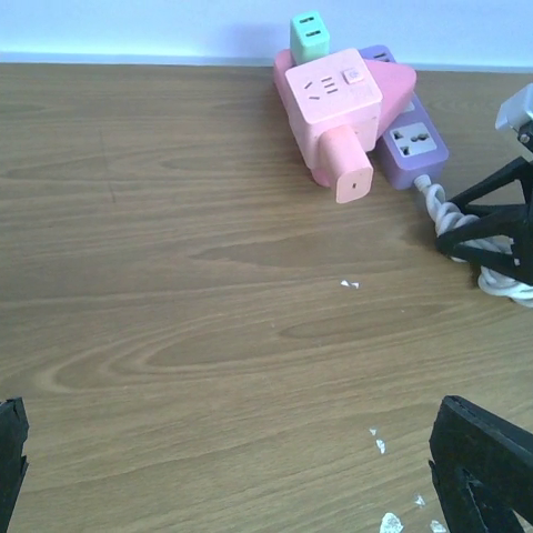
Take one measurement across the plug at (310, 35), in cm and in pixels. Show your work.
Real size ≈ 3.3 cm
Opposite edges: (290, 42), (327, 30)
Size in pixels = √((327 − 290)² + (42 − 30)²) = 39 px
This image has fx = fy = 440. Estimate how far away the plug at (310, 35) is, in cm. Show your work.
Distance from the camera = focal length × real size ÷ size in pixels = 440 × 3.3 ÷ 39 = 37.2 cm
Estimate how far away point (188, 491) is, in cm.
25.6
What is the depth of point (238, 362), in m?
0.30
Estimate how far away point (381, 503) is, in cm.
27.8
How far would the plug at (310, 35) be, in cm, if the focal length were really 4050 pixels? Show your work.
Distance from the camera = focal length × real size ÷ size in pixels = 4050 × 3.3 ÷ 39 = 342.7 cm
